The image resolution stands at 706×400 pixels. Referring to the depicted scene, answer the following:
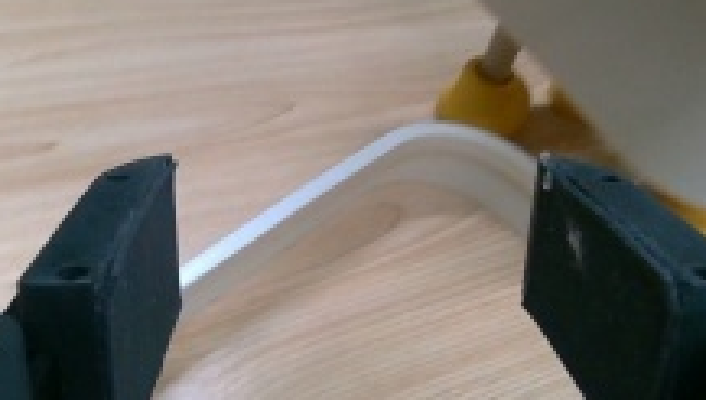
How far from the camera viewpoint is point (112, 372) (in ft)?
0.23

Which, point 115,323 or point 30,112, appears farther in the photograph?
point 30,112

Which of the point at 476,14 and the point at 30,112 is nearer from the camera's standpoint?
the point at 30,112

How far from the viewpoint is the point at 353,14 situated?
0.35 metres

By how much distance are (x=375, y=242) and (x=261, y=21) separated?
5.20 inches

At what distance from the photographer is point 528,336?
0.824 feet

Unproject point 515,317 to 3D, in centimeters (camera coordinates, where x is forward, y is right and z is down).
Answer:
(25.5, 5.6, 4.1)

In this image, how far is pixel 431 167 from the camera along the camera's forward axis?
27.9 cm

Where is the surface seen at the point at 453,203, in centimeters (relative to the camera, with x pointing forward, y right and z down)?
(28.5, 3.9, 0.1)

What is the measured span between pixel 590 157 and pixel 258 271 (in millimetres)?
169

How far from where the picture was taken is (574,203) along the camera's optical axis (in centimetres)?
9.5

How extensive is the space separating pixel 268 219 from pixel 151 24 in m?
0.13

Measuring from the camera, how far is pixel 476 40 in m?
0.36

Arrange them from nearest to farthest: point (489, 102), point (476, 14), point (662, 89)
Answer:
point (662, 89)
point (489, 102)
point (476, 14)

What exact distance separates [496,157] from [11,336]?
218 millimetres

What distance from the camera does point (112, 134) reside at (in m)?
0.26

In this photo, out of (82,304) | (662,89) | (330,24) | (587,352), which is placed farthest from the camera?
(330,24)

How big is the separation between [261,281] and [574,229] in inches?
6.12

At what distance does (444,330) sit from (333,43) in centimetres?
15.3

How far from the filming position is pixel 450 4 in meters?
0.38

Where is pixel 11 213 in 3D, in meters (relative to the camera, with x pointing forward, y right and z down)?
(0.226, -0.114, 0.004)

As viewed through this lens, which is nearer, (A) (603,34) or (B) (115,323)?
(B) (115,323)

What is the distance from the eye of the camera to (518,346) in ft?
0.81
